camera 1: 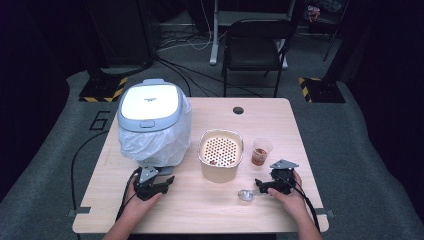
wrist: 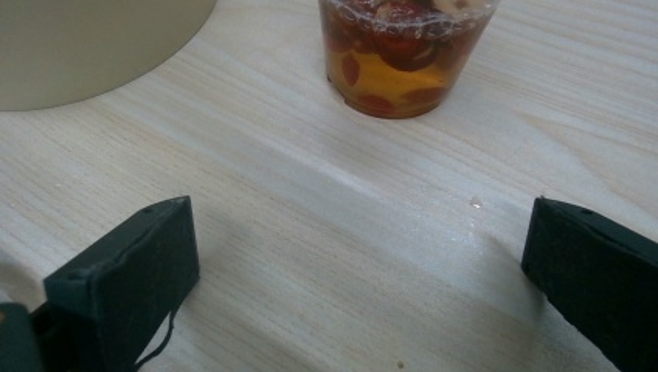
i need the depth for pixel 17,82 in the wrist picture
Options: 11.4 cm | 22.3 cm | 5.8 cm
11.4 cm
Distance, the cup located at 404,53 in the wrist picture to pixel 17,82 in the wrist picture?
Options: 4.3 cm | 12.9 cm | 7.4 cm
12.9 cm
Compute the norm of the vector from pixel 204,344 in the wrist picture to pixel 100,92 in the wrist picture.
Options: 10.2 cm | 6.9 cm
10.2 cm
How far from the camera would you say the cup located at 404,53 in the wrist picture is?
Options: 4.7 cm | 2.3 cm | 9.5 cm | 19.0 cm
9.5 cm
